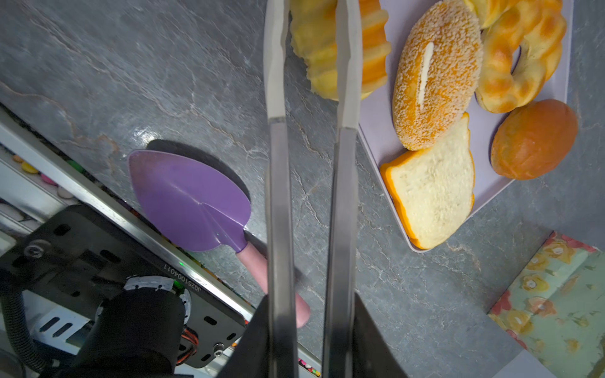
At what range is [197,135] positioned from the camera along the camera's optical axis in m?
0.17

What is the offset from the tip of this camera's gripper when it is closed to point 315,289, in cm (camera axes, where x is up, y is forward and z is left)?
(-7.1, 17.3, -1.2)

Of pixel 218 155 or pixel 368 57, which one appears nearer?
pixel 368 57

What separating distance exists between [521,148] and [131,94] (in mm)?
381

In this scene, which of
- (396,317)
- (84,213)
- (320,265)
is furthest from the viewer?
(396,317)

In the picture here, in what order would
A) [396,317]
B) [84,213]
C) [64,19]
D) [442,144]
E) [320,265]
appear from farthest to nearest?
[396,317]
[320,265]
[442,144]
[84,213]
[64,19]

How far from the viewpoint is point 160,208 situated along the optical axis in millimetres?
167

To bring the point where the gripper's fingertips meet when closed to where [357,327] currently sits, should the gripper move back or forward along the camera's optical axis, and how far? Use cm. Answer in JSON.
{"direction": "back", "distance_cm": 2.5}

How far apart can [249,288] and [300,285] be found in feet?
0.20

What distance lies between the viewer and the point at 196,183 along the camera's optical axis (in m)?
0.17

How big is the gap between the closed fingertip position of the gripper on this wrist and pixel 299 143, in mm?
135

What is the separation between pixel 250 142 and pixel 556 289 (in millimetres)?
580

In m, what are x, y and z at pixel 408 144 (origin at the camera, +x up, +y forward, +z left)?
(0.038, 0.204, -0.098)

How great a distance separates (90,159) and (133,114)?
0.143 feet

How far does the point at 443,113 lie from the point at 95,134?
0.855ft

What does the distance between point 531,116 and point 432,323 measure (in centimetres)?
34.5

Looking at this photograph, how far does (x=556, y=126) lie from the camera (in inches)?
9.14

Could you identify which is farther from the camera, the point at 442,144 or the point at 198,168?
the point at 442,144

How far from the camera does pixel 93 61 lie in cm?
13.6

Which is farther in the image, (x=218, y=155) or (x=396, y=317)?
(x=396, y=317)

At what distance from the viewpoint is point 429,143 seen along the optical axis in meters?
0.20

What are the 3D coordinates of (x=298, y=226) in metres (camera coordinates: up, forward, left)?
(-0.040, 0.227, 0.009)

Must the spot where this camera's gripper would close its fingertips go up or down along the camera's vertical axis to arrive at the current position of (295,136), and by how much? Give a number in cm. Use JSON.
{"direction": "up", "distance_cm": 9.3}

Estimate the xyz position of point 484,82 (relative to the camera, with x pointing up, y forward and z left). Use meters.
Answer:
(0.098, 0.214, -0.180)

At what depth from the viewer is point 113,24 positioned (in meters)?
0.13

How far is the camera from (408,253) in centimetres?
30.1

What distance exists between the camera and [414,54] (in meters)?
0.16
